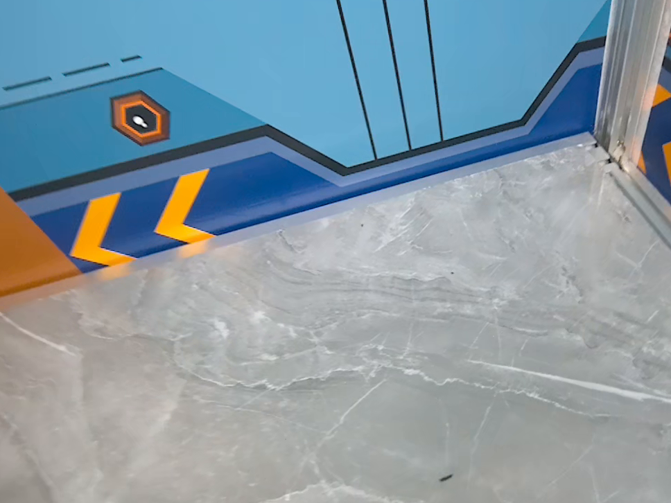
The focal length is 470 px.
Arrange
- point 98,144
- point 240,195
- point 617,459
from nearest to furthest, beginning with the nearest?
point 617,459 < point 98,144 < point 240,195

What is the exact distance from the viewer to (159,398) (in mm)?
390

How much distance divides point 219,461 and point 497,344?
0.210 metres

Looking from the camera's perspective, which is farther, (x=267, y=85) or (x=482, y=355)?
(x=267, y=85)

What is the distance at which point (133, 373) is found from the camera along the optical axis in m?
0.415

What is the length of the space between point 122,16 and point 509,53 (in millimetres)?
319

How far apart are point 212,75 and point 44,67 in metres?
0.116

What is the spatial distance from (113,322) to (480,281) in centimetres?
32.1

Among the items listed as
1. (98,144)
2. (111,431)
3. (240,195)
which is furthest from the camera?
(240,195)

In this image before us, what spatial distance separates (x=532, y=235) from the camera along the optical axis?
0.387 meters

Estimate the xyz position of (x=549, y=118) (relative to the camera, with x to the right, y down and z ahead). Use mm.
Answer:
(232, -136, 481)

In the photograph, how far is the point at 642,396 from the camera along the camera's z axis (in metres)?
0.267

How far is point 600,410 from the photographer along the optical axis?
0.271 m

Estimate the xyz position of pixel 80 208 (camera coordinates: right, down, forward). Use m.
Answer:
(-0.227, -0.033, 0.510)

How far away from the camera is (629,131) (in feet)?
1.493

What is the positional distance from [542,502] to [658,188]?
36.0 cm

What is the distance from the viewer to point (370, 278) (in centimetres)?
41.0

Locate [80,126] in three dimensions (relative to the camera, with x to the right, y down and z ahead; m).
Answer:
(-0.202, -0.094, 0.460)

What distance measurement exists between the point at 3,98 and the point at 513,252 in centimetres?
41.9

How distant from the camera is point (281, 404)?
35.3cm

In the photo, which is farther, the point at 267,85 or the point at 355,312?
the point at 267,85

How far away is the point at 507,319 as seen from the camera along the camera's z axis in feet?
1.116
